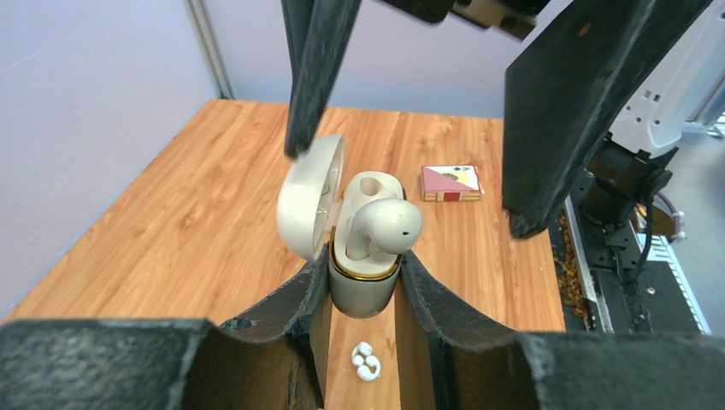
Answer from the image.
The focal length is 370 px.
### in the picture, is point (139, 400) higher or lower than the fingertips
lower

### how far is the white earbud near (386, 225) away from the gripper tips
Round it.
around 5 centimeters

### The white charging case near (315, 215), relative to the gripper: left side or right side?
left

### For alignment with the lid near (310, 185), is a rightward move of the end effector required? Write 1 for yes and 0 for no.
0

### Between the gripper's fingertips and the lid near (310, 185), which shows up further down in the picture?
the gripper's fingertips

